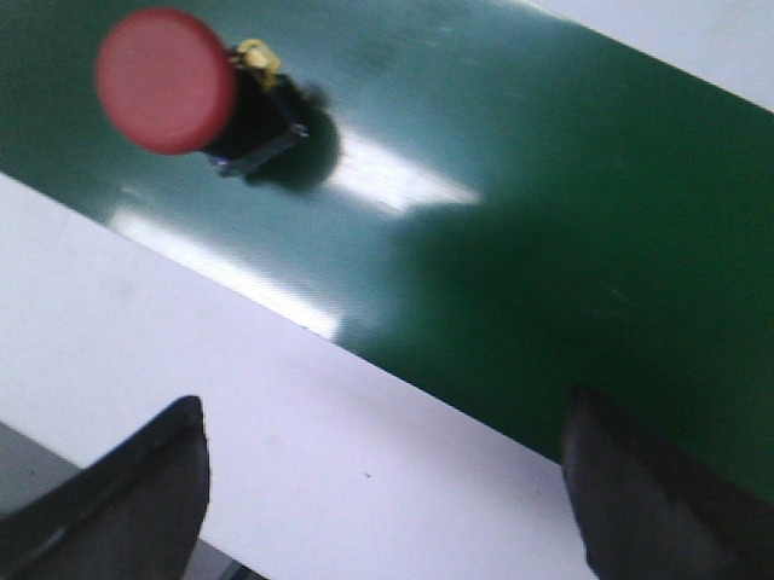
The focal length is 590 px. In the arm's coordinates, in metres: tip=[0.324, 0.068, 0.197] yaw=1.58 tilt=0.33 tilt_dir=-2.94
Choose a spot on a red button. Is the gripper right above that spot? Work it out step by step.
Red button: pixel (166, 81)
Spot straight below the gripper: (415, 347)
Gap right in the picture ≈ -0.053 m
Gap up in the picture ≈ 0.077 m
Picture right, in the arm's axes = (cos(yaw), sin(yaw)) = (cos(1.58), sin(1.58)) = (-0.009, 1.000)
Picture up, in the arm's axes = (-sin(yaw), cos(yaw)) = (-1.000, -0.009)
Move = gap right × picture right + gap up × picture up = -0.053 × (-0.009, 1.000) + 0.077 × (-1.000, -0.009) = (-0.077, -0.054) m
Goal = tip + move = (0.324, 0.068) + (-0.077, -0.054) = (0.247, 0.014) m
Distance to move = √((-0.077)² + (-0.054)²) = 0.094 m
Lined up (within 0.02 m)? 0.094 ≥ 0.02, so no
